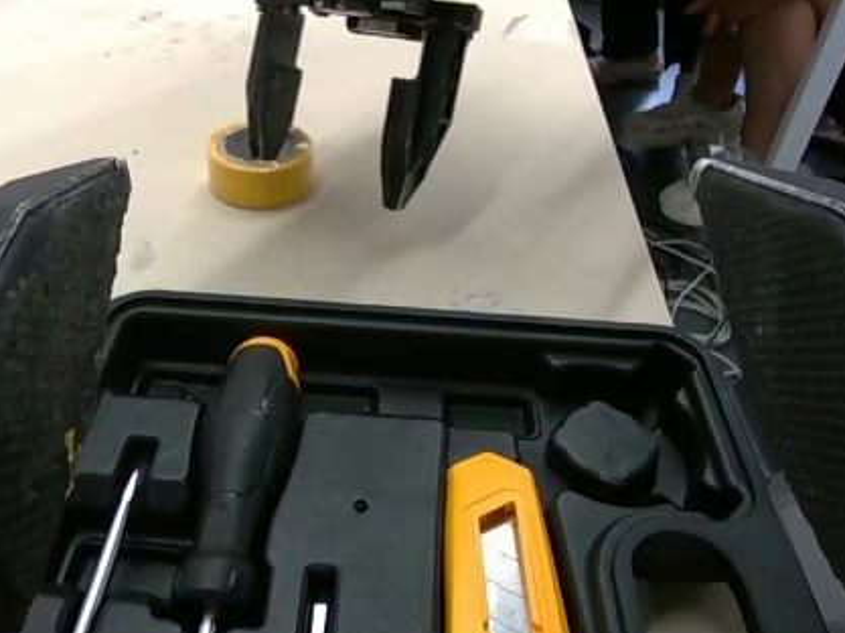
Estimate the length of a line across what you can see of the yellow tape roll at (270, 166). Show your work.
Actual size: about 4.5 cm
Opposite edges: (207, 166), (311, 166)
Apparent size = 311 - 207 = 104 px
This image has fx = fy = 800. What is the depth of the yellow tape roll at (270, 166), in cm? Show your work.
Distance from the camera = focal length * actual size / apparent size = 800 * 4.5 / 104 = 34.6 cm
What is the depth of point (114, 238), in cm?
9.7
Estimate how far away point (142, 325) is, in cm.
24.7
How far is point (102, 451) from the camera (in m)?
0.212
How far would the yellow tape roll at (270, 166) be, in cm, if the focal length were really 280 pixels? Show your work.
Distance from the camera = focal length * actual size / apparent size = 280 * 4.5 / 104 = 12.1 cm
